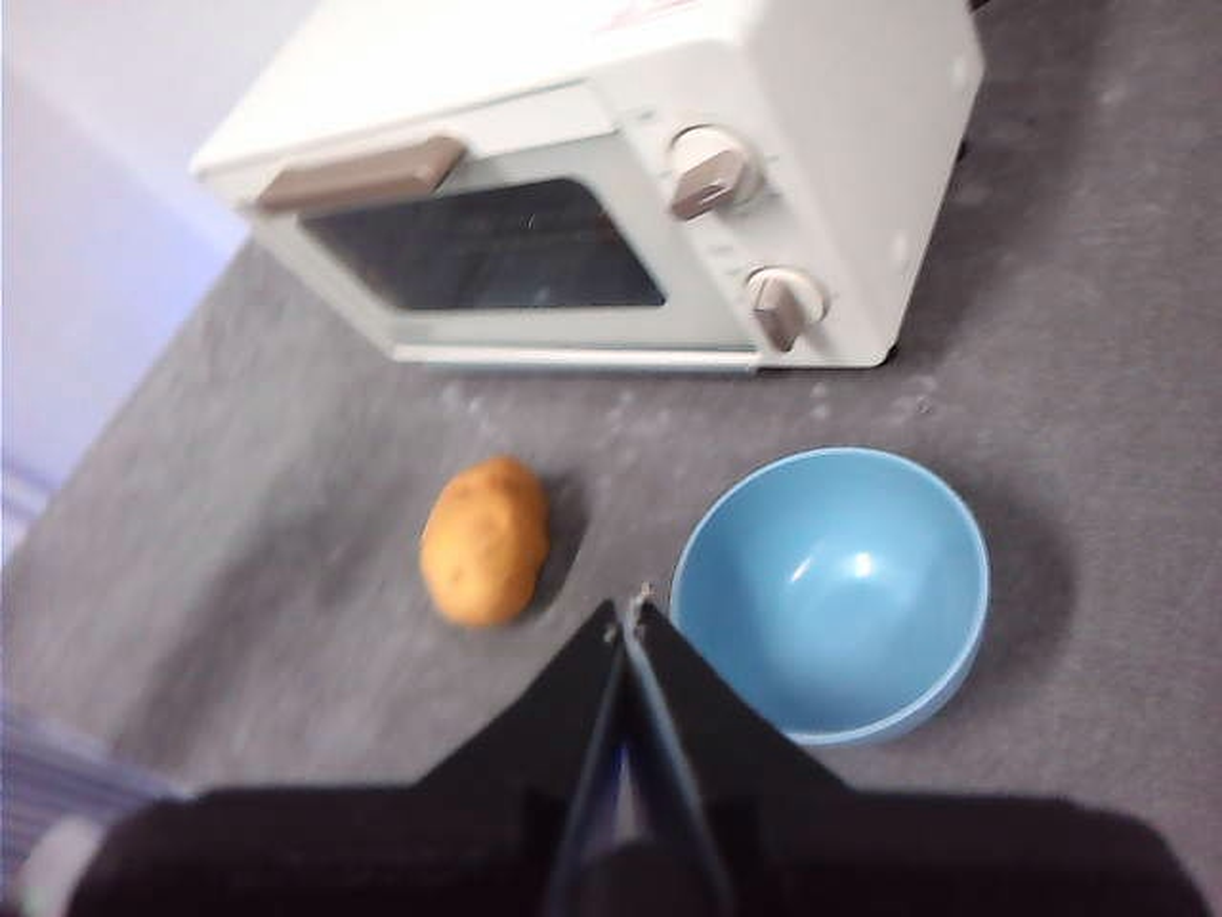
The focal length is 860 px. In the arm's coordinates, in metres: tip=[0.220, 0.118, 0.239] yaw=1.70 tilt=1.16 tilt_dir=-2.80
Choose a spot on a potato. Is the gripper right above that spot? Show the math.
Potato: at (485, 530)
Going straight down, the gripper lands: below the picture
Error right in the picture ≈ -0.163 m
Error up in the picture ≈ 0.193 m
Picture right, in the arm's axes = (cos(yaw), sin(yaw)) = (cos(1.70), sin(1.70)) = (-0.129, 0.992)
Picture up, in the arm's axes = (-sin(yaw), cos(yaw)) = (-0.992, -0.129)
Move = error right * picture right + error up * picture up = -0.163 * (-0.129, 0.992) + 0.193 * (-0.992, -0.129) = (-0.170, -0.187) m
Goal = tip + move = (0.220, 0.118) + (-0.170, -0.187) = (0.050, -0.069) m
Length of the move = sqrt((-0.170)^2 + (-0.187)^2) = 0.253 m
Lined up (within 0.02 m)? 0.253 >= 0.02, so no
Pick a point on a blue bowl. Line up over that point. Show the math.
Blue bowl: at (829, 591)
Going straight down, the gripper lands: below the picture
Error right in the picture ≈ -0.006 m
Error up in the picture ≈ 0.141 m
Picture right, in the arm's axes = (cos(yaw), sin(yaw)) = (cos(1.70), sin(1.70)) = (-0.129, 0.992)
Picture up, in the arm's axes = (-sin(yaw), cos(yaw)) = (-0.992, -0.129)
Move = error right * picture right + error up * picture up = -0.006 * (-0.129, 0.992) + 0.141 * (-0.992, -0.129) = (-0.139, -0.024) m
Goal = tip + move = (0.220, 0.118) + (-0.139, -0.024) = (0.081, 0.094) m
Length of the move = sqrt((-0.139)^2 + (-0.024)^2) = 0.141 m
Lined up to begin with (within 0.02 m)? 0.141 >= 0.02, so no
